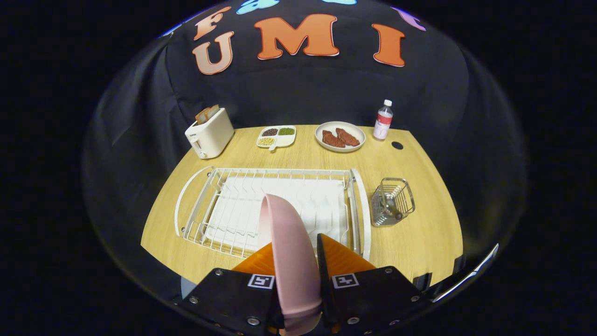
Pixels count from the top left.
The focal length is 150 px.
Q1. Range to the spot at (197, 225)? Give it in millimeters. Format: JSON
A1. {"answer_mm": 327}

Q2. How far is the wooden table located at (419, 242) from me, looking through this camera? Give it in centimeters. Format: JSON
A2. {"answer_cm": 25.8}

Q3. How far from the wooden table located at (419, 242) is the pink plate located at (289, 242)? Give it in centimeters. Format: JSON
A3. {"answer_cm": 37.2}

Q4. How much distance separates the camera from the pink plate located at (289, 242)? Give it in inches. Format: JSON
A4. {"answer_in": 3.7}

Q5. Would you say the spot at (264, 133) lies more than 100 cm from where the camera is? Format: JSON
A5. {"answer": false}

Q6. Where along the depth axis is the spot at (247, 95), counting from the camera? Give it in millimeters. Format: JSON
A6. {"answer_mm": 610}

